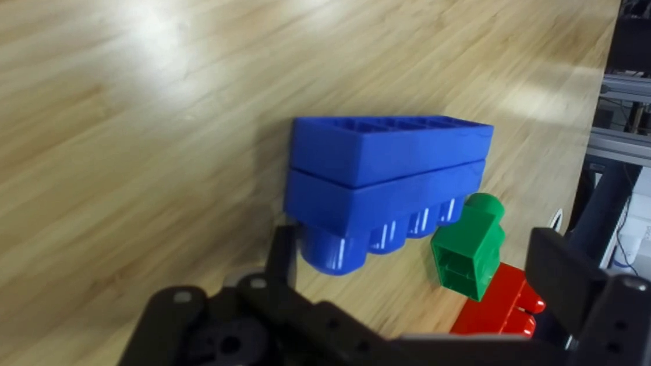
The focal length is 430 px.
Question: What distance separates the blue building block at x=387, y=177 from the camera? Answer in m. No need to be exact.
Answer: 0.17m

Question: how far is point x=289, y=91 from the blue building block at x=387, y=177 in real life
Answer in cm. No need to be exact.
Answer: 5cm

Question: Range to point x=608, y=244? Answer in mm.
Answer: 1315mm

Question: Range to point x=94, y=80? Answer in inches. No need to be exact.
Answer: 4in

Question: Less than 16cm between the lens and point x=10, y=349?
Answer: yes

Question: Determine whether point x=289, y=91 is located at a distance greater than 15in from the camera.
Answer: no

